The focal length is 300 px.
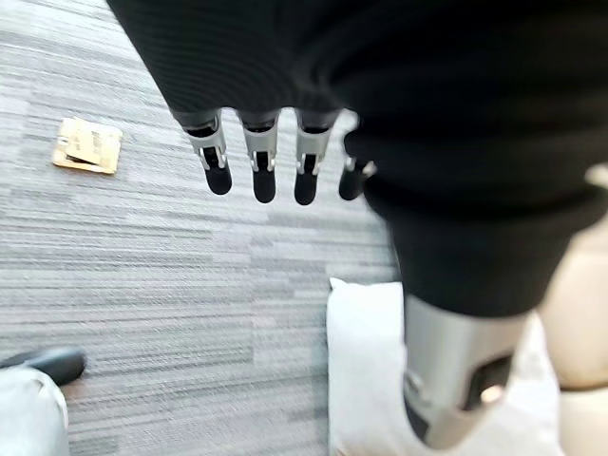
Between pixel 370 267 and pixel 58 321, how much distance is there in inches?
24.95

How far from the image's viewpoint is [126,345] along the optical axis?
0.520 meters

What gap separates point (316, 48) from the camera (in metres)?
0.057

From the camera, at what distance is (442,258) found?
62 mm

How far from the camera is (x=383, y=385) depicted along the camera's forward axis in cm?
57.7

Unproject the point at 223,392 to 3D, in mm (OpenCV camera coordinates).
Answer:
(-164, 278, 562)

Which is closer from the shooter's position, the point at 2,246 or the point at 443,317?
the point at 443,317

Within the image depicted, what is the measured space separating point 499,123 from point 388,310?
596mm

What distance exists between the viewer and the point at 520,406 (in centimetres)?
42.4

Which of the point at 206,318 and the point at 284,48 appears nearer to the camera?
the point at 284,48

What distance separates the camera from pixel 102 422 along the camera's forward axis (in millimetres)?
480

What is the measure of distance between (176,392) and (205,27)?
23.75 inches

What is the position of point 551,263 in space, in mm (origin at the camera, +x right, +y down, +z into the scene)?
(46, 4, 57)

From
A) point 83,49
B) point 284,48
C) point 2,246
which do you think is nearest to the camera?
point 284,48

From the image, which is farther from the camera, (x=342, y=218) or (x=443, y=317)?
(x=342, y=218)

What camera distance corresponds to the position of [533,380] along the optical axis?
426 millimetres

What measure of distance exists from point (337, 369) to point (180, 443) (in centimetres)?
31.7

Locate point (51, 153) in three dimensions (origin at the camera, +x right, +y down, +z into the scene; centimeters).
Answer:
(-47.1, -16.7, 54.2)

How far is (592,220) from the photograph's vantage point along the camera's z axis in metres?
0.053

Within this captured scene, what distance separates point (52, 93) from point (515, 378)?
93.6 centimetres

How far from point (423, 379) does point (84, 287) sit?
60.6 centimetres

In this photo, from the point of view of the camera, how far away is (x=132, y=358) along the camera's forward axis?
519 millimetres

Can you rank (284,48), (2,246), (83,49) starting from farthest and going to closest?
(83,49) > (2,246) > (284,48)
